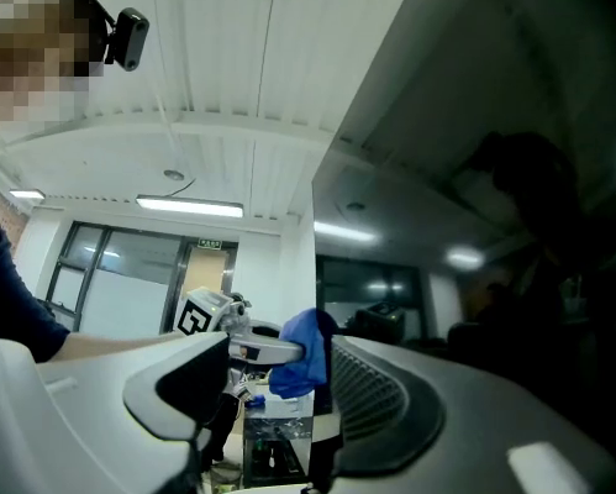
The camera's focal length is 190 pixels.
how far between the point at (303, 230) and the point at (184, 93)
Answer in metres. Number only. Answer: 1.94
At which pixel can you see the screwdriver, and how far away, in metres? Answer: Screwdriver not visible.
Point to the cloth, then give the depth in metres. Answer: (311, 351), 0.23 meters
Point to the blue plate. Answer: Can't see any blue plate.
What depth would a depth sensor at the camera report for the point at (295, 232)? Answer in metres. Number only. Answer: 2.67
